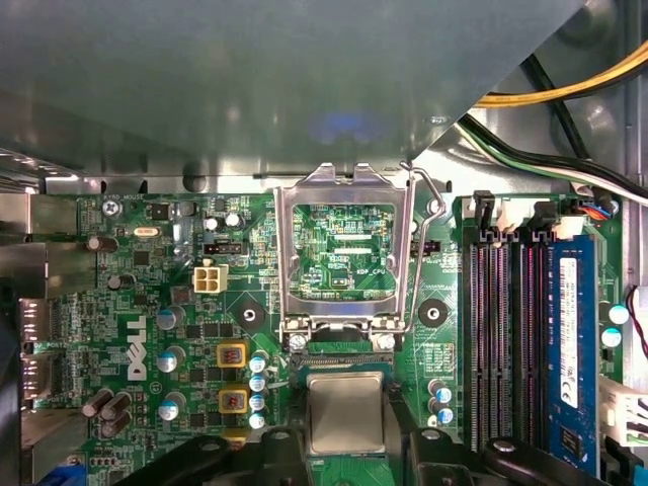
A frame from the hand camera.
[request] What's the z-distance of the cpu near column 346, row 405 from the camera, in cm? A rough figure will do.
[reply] 16 centimetres.
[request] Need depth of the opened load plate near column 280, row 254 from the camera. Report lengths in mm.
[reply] 147 millimetres.
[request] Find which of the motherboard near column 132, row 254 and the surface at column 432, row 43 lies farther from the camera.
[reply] The motherboard near column 132, row 254.
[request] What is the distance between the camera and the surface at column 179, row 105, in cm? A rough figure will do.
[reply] 9 centimetres.
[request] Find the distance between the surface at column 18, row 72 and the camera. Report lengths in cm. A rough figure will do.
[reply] 7 centimetres.
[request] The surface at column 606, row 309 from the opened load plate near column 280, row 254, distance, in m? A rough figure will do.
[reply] 0.13 metres.
